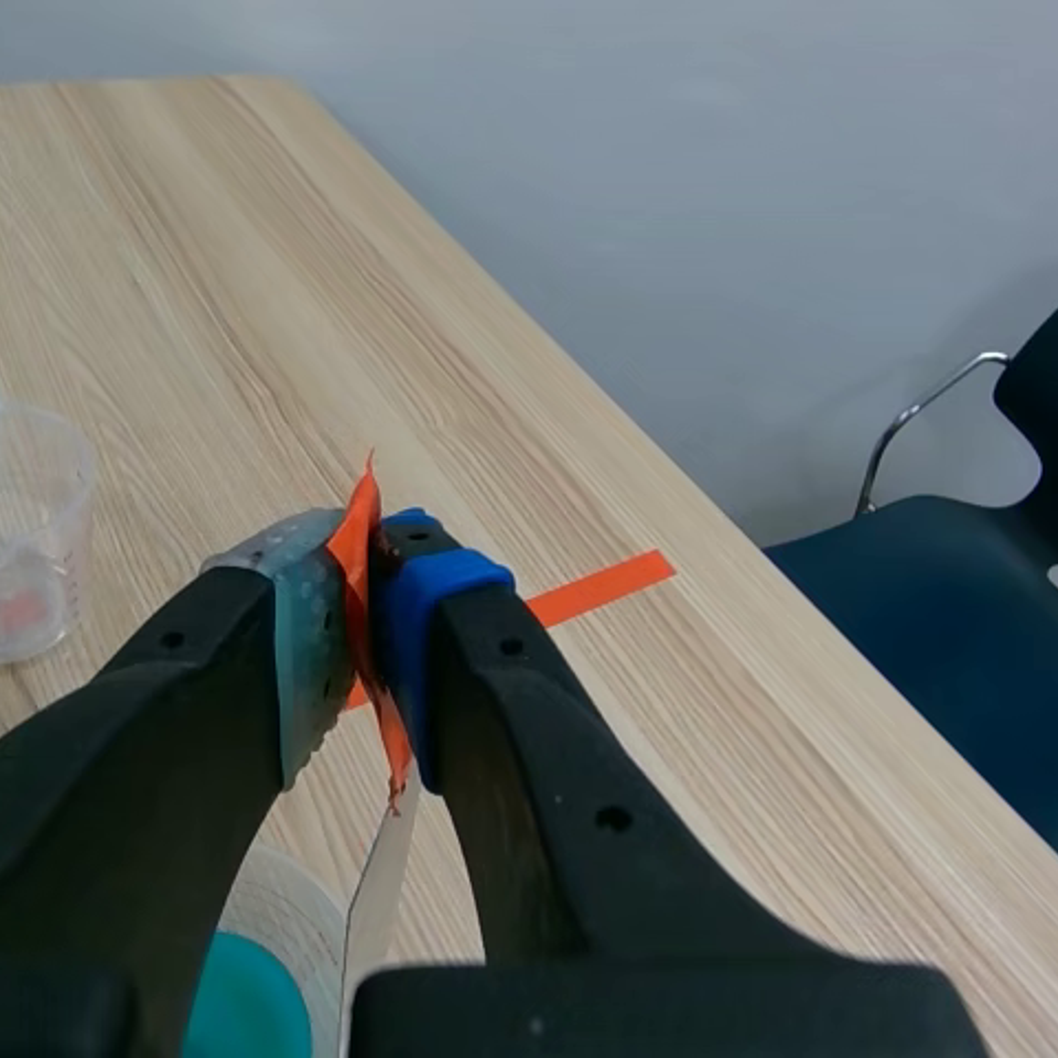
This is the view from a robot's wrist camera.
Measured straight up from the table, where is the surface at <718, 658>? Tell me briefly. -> Its height is 0.0 inches.
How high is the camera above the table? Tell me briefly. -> The camera is at 14.2 inches.
